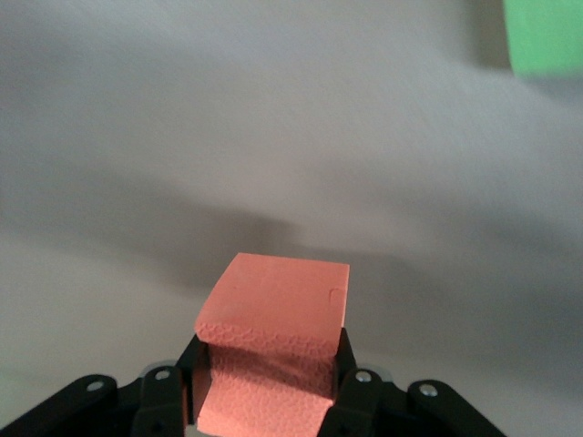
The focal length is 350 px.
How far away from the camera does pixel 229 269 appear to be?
0.173 m

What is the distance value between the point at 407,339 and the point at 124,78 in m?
0.268

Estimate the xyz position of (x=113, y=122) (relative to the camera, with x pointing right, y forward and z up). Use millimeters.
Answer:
(-115, 222, 63)

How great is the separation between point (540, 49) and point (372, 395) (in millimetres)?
185

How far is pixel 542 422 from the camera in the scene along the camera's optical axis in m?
0.298

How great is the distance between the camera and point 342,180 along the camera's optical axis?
0.230 m

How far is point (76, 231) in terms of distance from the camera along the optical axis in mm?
251

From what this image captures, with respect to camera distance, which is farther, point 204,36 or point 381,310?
point 381,310

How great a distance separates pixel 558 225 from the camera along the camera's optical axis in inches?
9.24

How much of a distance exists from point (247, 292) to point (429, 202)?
5.56 inches

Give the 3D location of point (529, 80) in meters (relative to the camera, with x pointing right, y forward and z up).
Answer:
(0.137, 0.204, 0.083)

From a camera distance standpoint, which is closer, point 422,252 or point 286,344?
point 286,344

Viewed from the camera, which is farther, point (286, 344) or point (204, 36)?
point (204, 36)

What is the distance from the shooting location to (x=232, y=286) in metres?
0.160

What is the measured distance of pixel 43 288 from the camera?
26.9cm

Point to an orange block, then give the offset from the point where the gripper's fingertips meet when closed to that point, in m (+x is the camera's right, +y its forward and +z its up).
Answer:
(273, 314), offset (0.002, -0.021, 0.025)

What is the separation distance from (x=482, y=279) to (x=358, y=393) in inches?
7.30

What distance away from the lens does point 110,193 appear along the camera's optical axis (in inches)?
9.42
